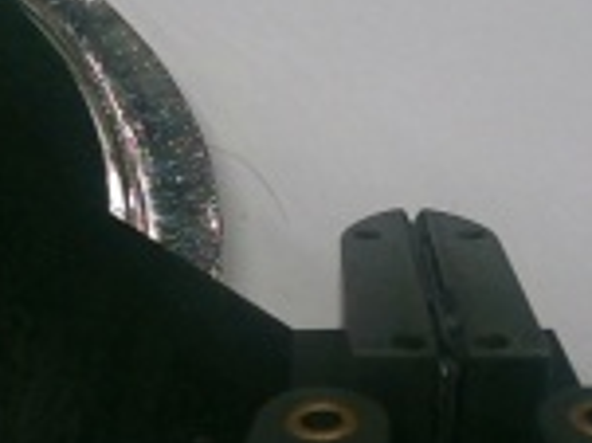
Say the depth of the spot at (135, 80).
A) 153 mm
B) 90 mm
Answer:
A
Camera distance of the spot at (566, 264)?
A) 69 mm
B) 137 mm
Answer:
B
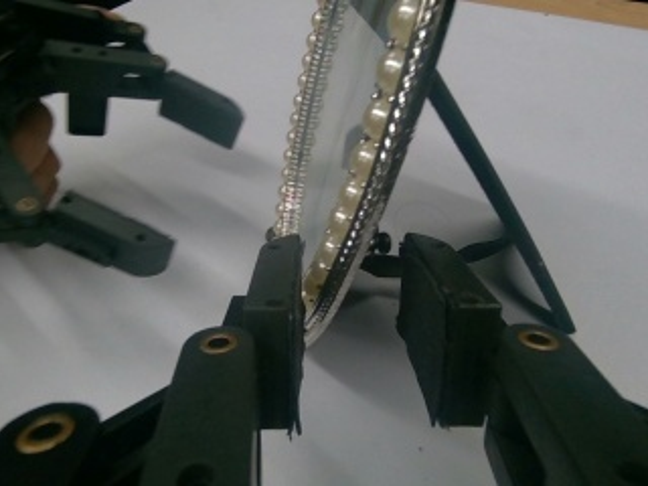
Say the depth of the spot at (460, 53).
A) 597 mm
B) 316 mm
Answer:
B
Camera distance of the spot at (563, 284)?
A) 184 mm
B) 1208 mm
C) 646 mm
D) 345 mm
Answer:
A
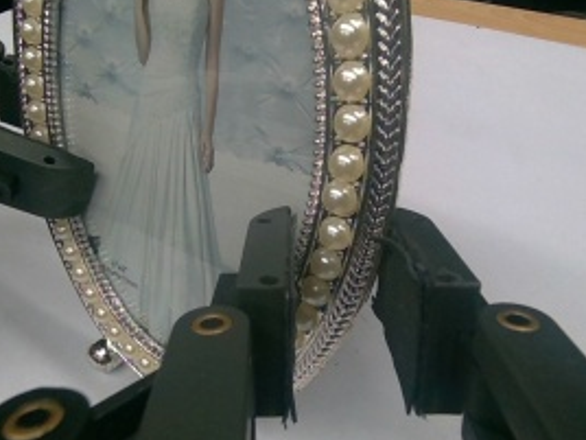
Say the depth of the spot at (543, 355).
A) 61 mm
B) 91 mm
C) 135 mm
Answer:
A
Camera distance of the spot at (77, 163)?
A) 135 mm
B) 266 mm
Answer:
A
